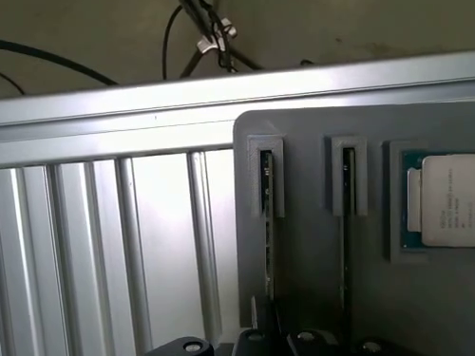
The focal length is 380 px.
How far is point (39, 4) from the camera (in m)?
1.09
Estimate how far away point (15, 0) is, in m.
1.10
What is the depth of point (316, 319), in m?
0.19
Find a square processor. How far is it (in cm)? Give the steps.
Pixel: (462, 196)
Edge pixels: (462, 153), (462, 247)
Apparent span = 247 - 153 = 94 px
True span ≈ 4.3 cm
Depth = focal length * true span / apparent span = 380 * 4.3 / 94 = 17.4 cm
